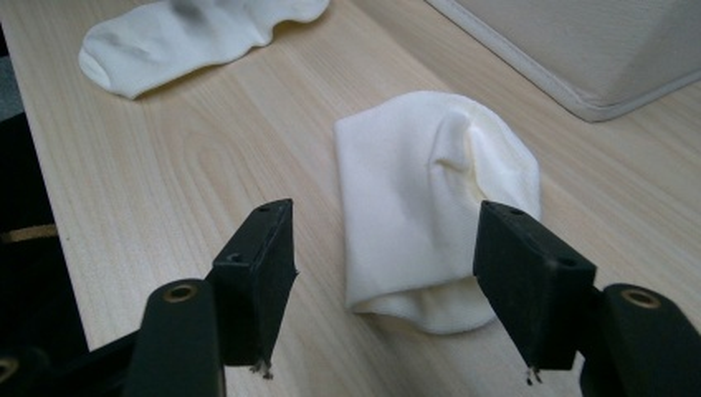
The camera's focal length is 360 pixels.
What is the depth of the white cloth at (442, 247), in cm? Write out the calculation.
Physical span ≈ 9.6 cm
Edges: (432, 92), (448, 332)
Apparent span = sqrt((448 - 432)^2 + (332 - 92)^2) = 241 px
Distance = focal length * physical span / apparent span = 360 * 9.6 / 241 = 14.3 cm
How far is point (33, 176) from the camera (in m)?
0.289
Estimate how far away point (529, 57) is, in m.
0.186
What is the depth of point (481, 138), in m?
0.150
